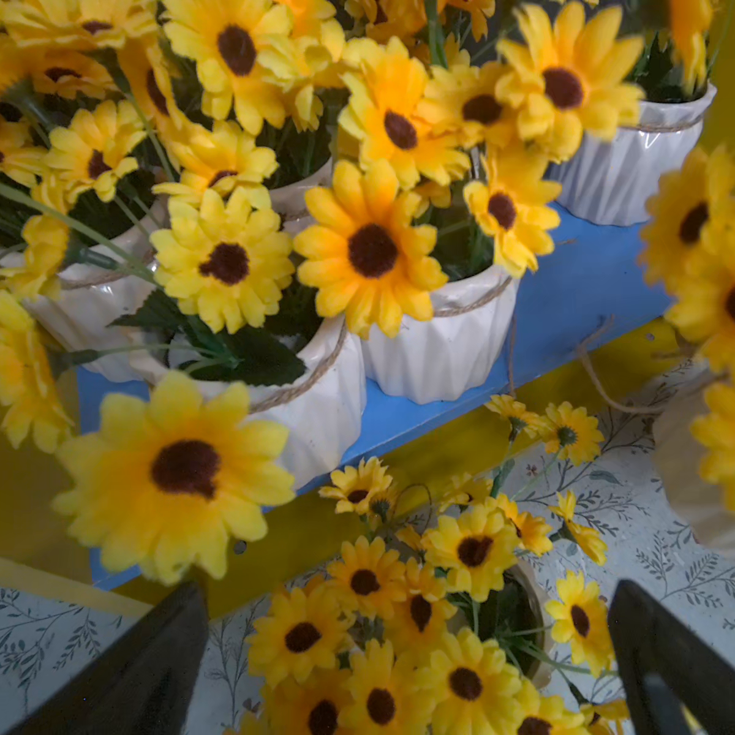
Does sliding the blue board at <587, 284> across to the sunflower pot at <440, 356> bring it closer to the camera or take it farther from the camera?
closer
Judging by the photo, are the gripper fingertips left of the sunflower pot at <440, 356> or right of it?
left
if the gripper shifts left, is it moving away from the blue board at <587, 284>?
yes
